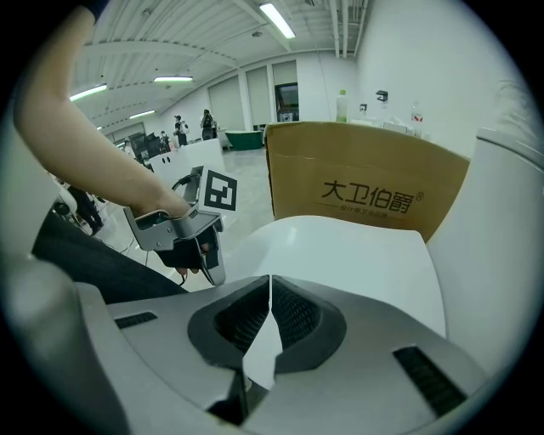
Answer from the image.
<question>Depth to the lid at (356, 255), please. Answer in inches. Number only.</question>
<answer>9.0</answer>
<question>Depth to the point at (212, 145), please. Answer in inches. Number only.</question>
<answer>77.1</answer>
<question>Depth to the point at (319, 218), please. Answer in inches. Number only.</question>
<answer>12.7</answer>
<question>Depth to the point at (195, 217), please. Answer in inches. Number only.</question>
<answer>5.6</answer>
<question>Depth to the point at (209, 259), please. Answer in inches. Number only.</question>
<answer>6.7</answer>
<question>Depth to the point at (251, 242), please. Answer in inches. Number only.</question>
<answer>11.4</answer>
<question>Along the viewing direction, how far away is the point at (239, 147)? Answer in inches. Number only.</question>
<answer>139.4</answer>
<question>So how far away from us is the point at (265, 208) in this picture? Answer in inches. Number only.</question>
<answer>44.0</answer>
